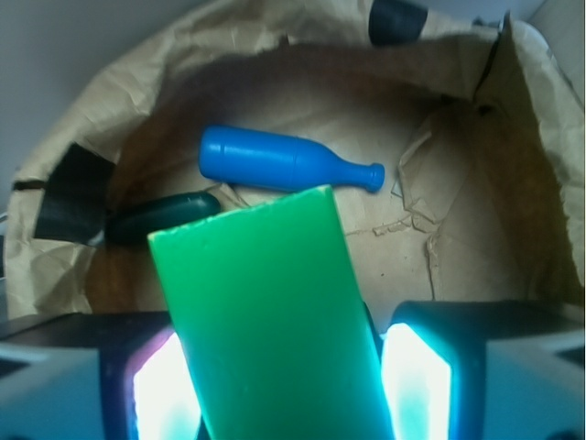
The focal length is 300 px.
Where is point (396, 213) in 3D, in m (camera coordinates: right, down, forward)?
(0.077, -0.007, 0.194)

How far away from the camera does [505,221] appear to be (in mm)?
182

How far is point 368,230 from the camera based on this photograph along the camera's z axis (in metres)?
0.196

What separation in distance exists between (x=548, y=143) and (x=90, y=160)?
171mm

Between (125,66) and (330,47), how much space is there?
92mm

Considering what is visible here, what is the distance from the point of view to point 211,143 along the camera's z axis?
0.177 meters

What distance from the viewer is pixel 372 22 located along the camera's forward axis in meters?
0.113

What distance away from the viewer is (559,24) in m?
0.172

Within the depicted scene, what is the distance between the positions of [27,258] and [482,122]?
0.240 meters

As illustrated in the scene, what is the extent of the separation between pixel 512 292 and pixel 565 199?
0.381 ft

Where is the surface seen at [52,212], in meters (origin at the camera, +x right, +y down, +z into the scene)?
(-0.091, -0.005, 0.116)

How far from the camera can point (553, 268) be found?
15.8 centimetres

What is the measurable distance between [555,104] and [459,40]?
4.0 cm

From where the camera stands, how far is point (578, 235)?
0.303 ft

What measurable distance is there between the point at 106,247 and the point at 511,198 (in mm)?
264

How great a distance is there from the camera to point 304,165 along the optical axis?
0.579ft

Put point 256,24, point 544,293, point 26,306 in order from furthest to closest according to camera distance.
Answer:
point 544,293 → point 256,24 → point 26,306

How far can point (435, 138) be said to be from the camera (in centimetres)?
18.7

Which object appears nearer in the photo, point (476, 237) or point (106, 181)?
point (106, 181)

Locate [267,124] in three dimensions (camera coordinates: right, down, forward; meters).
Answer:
(-0.007, -0.065, 0.196)

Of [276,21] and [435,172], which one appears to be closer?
[276,21]

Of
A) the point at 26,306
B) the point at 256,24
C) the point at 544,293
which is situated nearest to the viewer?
the point at 26,306

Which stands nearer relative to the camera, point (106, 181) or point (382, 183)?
point (106, 181)
